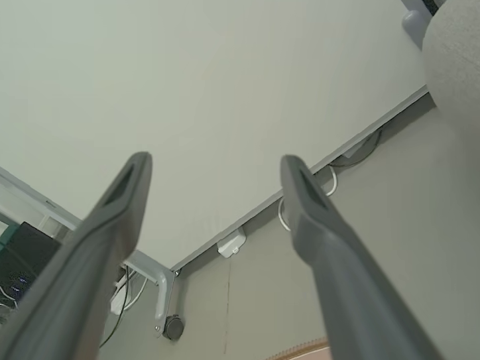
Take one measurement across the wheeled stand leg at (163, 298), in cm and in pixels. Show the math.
Physical size ≈ 25.8 cm
Edge pixels: (145, 254), (180, 337)
Size in pixels = √((180 − 145)² + (337 − 254)²) = 90 px
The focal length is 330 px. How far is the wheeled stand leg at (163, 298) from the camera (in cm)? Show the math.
Depth = focal length × physical size / size in pixels = 330 × 25.8 / 90 = 94.6 cm
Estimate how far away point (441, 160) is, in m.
0.65
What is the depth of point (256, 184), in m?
0.87
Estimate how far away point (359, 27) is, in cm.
65.3
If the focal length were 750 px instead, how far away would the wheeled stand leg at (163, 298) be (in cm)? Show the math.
Depth = focal length × physical size / size in pixels = 750 × 25.8 / 90 = 215.0 cm
